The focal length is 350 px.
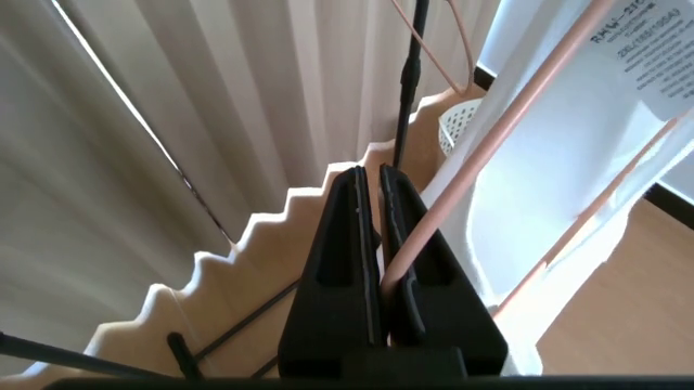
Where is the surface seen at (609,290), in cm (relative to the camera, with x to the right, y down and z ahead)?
(91.7, 32.8, 118.7)

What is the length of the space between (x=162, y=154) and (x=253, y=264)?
60.2 centimetres

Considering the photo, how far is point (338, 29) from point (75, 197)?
28.79 inches

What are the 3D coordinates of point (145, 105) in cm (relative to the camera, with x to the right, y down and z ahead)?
(-40.0, -18.3, 71.1)

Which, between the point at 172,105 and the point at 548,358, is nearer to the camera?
the point at 172,105

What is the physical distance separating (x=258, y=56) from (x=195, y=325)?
0.91m

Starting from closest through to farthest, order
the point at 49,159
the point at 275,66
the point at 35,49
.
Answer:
the point at 35,49
the point at 49,159
the point at 275,66

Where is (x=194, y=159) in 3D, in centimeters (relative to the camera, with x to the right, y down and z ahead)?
(-38.1, -9.2, 90.2)

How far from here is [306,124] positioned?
3.541ft

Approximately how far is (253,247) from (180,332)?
37.1 centimetres

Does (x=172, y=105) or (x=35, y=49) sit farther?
(x=172, y=105)

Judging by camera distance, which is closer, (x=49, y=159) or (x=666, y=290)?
(x=49, y=159)

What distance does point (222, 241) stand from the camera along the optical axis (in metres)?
1.25

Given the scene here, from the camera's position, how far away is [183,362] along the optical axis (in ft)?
3.68

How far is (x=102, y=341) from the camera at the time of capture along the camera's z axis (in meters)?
1.17

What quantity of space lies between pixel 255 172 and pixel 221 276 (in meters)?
0.45

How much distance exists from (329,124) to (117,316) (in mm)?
955

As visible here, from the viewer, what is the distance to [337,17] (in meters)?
0.87

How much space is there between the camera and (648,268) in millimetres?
1222

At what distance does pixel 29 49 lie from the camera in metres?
0.54

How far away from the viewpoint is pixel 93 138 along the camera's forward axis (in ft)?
2.28

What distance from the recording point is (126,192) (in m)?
0.84

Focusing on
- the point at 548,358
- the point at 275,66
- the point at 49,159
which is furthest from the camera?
the point at 548,358
